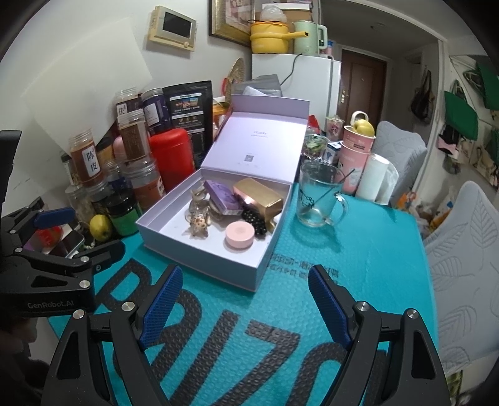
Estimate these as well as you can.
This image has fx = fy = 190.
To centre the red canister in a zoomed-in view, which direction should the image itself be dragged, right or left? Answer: right
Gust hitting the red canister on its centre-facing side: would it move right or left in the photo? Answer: left
